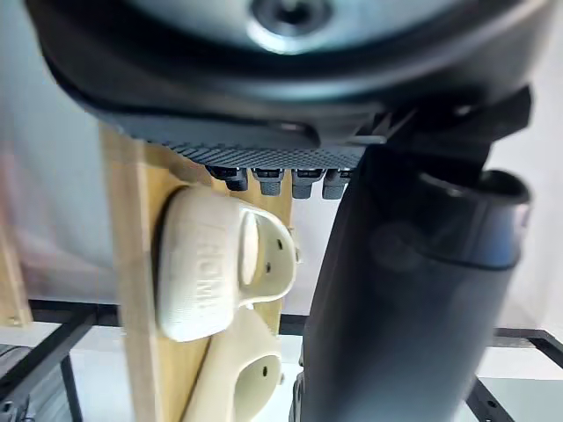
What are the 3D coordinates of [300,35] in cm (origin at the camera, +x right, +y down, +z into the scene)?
(0.1, -2.9, 4.1)

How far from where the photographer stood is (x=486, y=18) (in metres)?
0.034

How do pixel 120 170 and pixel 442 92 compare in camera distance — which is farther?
pixel 120 170

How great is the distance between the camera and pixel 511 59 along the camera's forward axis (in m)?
0.039

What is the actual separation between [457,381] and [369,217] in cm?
4.2

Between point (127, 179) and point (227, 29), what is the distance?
5.1 cm

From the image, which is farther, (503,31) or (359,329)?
(359,329)

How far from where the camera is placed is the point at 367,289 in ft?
0.180

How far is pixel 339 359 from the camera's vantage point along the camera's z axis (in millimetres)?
62

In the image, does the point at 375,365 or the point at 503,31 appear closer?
the point at 503,31

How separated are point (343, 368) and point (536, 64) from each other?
0.068 m

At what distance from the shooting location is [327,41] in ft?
0.133

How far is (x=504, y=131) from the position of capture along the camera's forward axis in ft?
0.151

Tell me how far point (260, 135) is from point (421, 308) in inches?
1.87

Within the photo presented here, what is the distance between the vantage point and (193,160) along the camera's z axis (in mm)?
77

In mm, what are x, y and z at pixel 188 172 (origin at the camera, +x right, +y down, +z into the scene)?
(-36, -18, 90)

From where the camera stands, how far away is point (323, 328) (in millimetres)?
67

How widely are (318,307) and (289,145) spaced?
0.044 metres

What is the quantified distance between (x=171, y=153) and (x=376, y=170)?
6.1 cm

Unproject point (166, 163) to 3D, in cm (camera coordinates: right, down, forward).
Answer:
(-3.8, -1.8, 7.9)

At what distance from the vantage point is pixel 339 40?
4.0 centimetres
